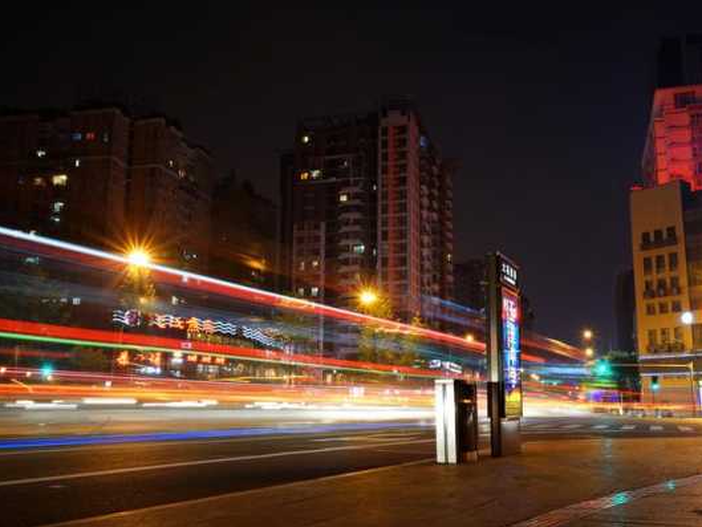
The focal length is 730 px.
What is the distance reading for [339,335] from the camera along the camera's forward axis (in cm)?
6888

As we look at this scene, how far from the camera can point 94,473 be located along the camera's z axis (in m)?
11.5

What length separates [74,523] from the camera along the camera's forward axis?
281 inches

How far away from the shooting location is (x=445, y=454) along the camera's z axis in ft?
42.5

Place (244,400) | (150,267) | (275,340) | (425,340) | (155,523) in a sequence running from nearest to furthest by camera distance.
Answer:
(155,523), (150,267), (244,400), (275,340), (425,340)

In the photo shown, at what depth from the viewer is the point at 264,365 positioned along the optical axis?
4075 centimetres

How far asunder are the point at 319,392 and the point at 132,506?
115ft

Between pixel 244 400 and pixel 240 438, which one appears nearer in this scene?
pixel 240 438

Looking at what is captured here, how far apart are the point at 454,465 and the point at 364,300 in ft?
160

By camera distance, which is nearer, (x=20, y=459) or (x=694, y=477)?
(x=694, y=477)

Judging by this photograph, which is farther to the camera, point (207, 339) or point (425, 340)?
point (425, 340)

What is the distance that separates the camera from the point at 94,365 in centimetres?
4070

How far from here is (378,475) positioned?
36.0 ft

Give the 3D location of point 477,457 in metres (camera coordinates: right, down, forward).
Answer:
(2.38, 3.66, 13.79)

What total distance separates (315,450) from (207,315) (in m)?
20.2

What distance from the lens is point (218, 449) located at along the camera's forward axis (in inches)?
651

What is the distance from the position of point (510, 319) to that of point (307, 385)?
1165 inches

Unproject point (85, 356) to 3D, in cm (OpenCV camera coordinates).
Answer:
(-1466, 514, 4039)

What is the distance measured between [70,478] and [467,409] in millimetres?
7042

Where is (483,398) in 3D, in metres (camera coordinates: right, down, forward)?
(9.71, 9.91, 53.46)

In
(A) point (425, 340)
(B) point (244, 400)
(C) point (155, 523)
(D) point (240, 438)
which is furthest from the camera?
(A) point (425, 340)

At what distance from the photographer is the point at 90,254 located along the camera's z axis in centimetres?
2965

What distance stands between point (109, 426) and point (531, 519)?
1954 cm
